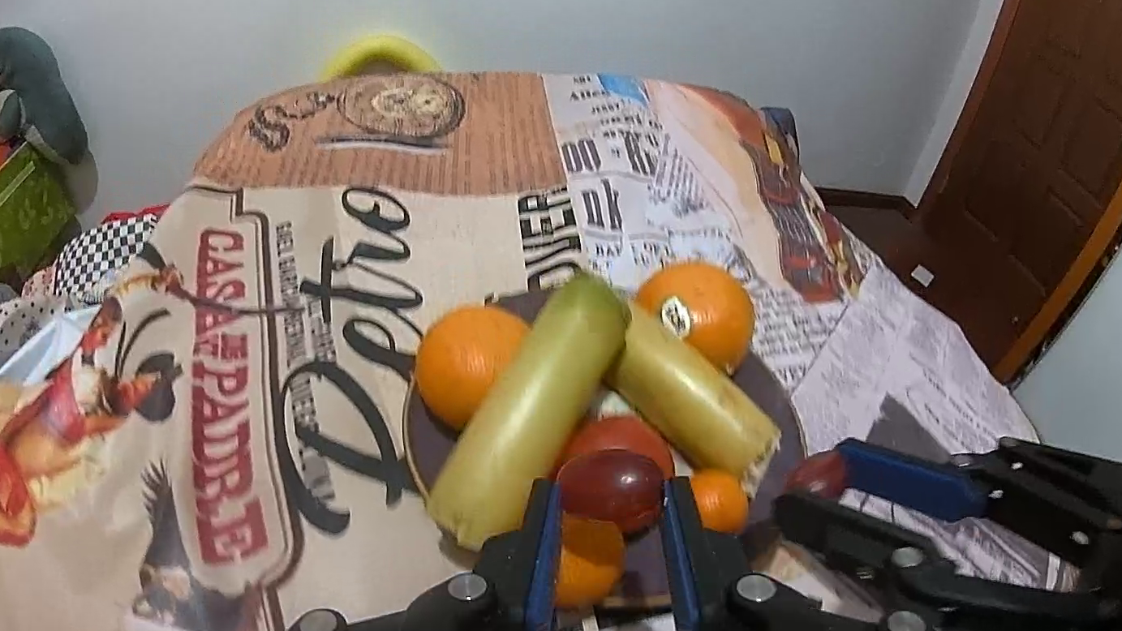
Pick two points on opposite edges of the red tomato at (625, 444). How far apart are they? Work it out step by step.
Physical size ≈ 3.8 cm
Opposite edges: (570, 439), (669, 448)
Apparent size = √((669 − 570)² + (448 − 439)²) = 99 px
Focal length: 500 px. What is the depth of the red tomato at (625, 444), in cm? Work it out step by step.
Depth = focal length × physical size ÷ apparent size = 500 × 3.8 ÷ 99 = 19.2 cm
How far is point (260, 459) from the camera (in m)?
0.19
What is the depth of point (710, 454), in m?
0.21
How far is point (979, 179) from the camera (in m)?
1.51
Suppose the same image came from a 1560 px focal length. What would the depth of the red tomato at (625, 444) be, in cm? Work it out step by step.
Depth = focal length × physical size ÷ apparent size = 1560 × 3.8 ÷ 99 = 59.9 cm
